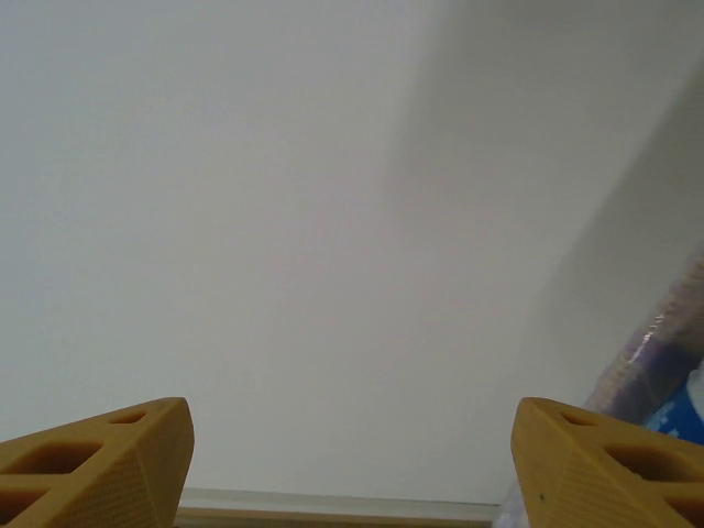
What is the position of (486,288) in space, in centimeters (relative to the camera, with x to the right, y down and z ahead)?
(10.2, 2.0, 32.1)

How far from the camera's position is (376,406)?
0.433m

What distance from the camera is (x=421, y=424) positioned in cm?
46.1

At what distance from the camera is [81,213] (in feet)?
0.863

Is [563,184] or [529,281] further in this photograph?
[529,281]

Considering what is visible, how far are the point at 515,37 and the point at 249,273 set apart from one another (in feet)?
0.697

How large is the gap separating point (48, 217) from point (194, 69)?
0.457 feet

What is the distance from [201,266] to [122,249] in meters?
0.051

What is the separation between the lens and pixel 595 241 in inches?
11.50

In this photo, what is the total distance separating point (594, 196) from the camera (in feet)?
0.876

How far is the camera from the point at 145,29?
7.72 inches

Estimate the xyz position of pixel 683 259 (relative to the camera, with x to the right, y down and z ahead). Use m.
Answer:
(0.236, -0.002, 0.303)

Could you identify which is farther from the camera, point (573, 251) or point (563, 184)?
point (573, 251)

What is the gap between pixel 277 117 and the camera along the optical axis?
8.94 inches

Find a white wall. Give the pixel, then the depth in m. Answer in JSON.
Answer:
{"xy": [331, 219], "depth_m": 0.274}

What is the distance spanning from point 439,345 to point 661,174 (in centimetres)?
20.0

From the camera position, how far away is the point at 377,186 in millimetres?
259

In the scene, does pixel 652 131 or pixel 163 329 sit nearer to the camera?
pixel 652 131
